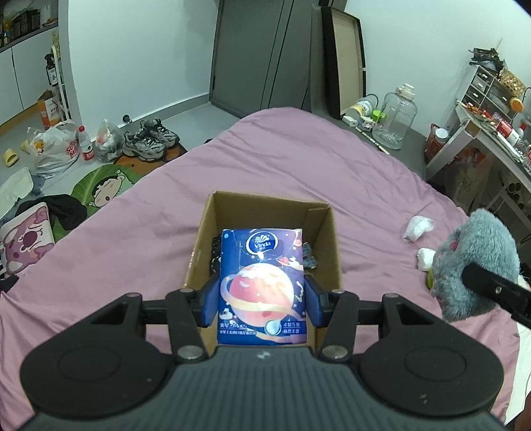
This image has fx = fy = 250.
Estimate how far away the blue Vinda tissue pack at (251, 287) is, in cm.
13.6
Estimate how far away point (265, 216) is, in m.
0.326
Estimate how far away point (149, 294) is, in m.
0.292
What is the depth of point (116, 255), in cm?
31.8
